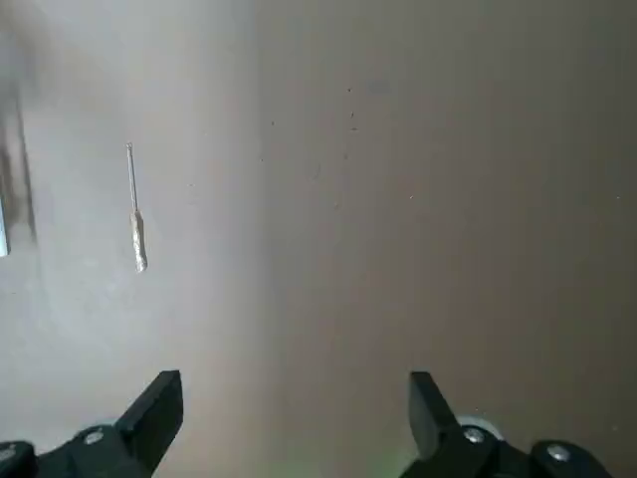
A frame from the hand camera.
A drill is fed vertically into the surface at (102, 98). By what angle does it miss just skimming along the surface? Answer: 90°.
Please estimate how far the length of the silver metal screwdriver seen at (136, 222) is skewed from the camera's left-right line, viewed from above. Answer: 88°.
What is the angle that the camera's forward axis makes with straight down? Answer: 9°.
